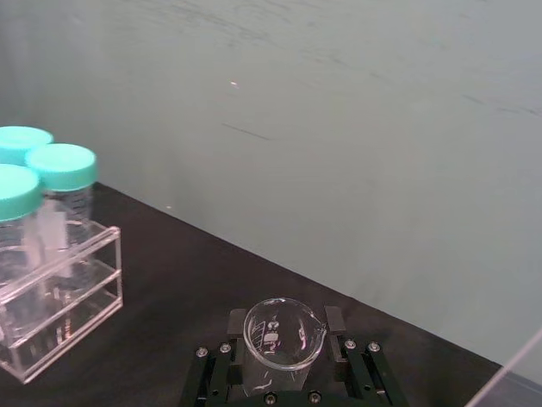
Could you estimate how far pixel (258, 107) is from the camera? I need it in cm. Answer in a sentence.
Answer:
From where the picture was taken, pixel (258, 107) is about 66.6cm away.
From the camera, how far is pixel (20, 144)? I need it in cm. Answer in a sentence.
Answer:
Measured from the camera, pixel (20, 144) is 19.1cm away.
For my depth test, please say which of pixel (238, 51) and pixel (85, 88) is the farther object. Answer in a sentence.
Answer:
Ranking pixel (238, 51) and pixel (85, 88) by depth, the farther comes out as pixel (85, 88).
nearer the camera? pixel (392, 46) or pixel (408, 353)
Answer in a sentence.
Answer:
Of pixel (392, 46) and pixel (408, 353), the shallower in depth is pixel (408, 353).
